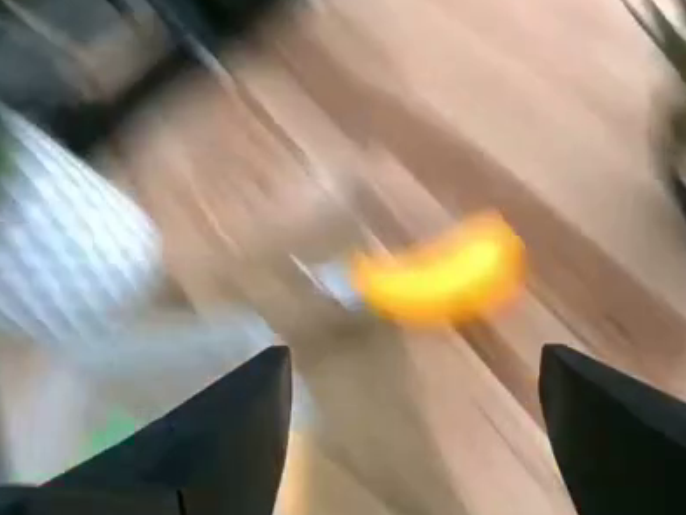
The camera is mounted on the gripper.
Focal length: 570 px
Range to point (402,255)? 349 mm
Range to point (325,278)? 351 mm
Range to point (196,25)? 524 mm
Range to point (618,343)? 272 mm
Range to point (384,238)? 360 mm
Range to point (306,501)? 296 mm
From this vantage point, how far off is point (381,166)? 389 mm
